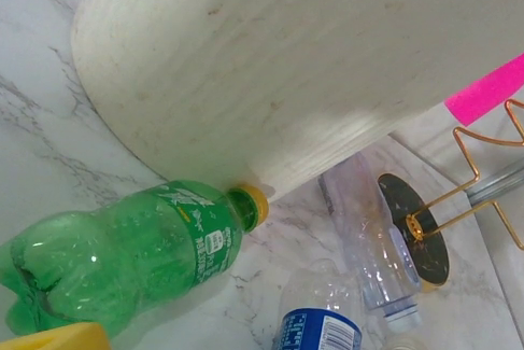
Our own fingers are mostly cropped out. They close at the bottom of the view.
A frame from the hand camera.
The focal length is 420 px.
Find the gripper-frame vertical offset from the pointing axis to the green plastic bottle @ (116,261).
1.3 inches down

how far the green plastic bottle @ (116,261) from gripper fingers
4.9 inches

